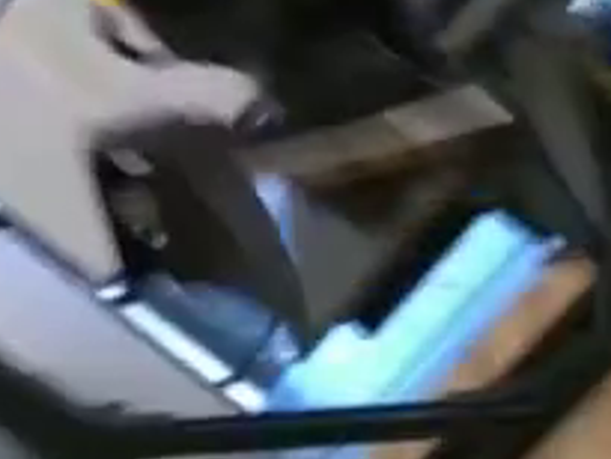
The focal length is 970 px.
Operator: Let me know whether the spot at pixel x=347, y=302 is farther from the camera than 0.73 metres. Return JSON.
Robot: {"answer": true}
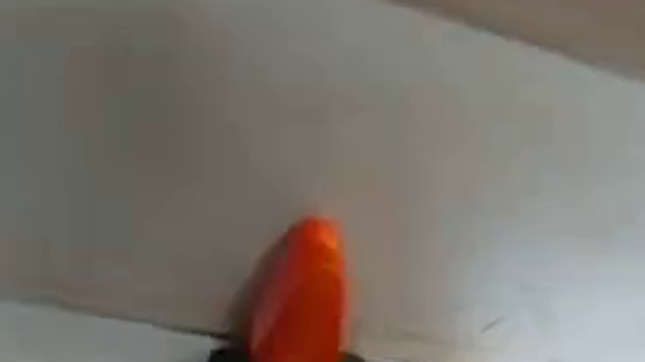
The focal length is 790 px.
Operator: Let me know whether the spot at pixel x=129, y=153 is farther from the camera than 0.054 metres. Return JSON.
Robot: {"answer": true}
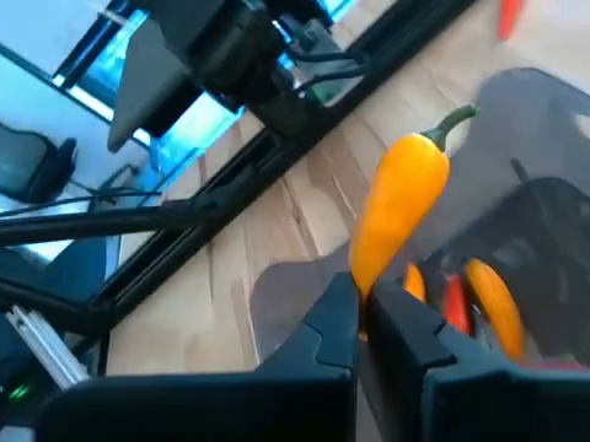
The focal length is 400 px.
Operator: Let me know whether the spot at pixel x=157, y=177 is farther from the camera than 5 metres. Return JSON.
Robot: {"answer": false}
